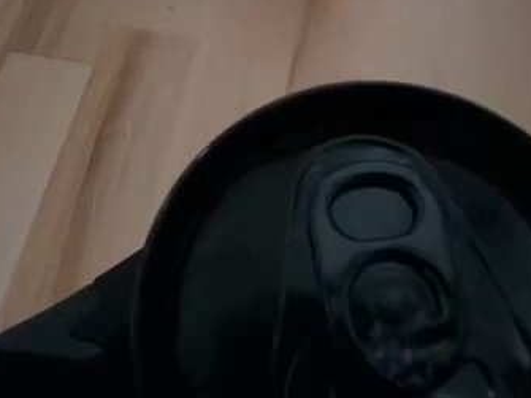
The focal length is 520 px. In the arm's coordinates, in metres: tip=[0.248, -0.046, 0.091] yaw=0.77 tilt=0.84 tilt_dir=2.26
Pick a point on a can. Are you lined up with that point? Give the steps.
Can: pixel (389, 262)
Spot straight below the gripper: (336, 246)
Offset right in the picture: about 0.001 m
Offset up in the picture: about -0.013 m
Picture right, in the arm's axes = (cos(yaw), sin(yaw)) = (cos(0.77), sin(0.77)) = (0.718, 0.696)
Picture up, in the arm's axes = (-sin(yaw), cos(yaw)) = (-0.696, 0.718)
Move = offset right * picture right + offset up * picture up = 0.001 * (0.718, 0.696) + (-0.013) * (-0.696, 0.718) = (0.010, -0.009) m
Goal = tip + move = (0.248, -0.046) + (0.010, -0.009) = (0.258, -0.055) m
Distance to move = sqrt(0.010^2 + (-0.009)^2) = 0.013 m
Lined up (within 0.02 m)? 0.013 < 0.02, so yes
